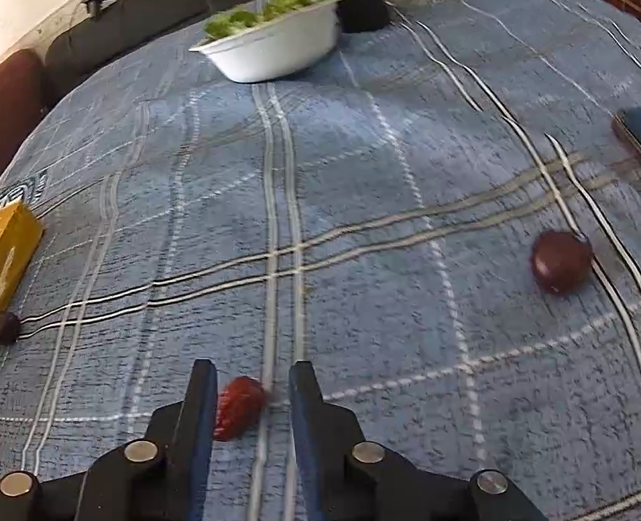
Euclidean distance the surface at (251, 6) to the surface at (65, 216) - 47.3 centimetres
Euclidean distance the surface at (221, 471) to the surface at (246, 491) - 1.5 centimetres
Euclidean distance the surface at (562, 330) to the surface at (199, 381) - 13.6 centimetres
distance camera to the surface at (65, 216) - 34.4 centimetres
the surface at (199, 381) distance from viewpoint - 10.5 centimetres
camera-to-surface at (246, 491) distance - 14.2 centimetres
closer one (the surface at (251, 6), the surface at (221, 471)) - The surface at (221, 471)
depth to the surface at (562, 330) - 14.3 centimetres
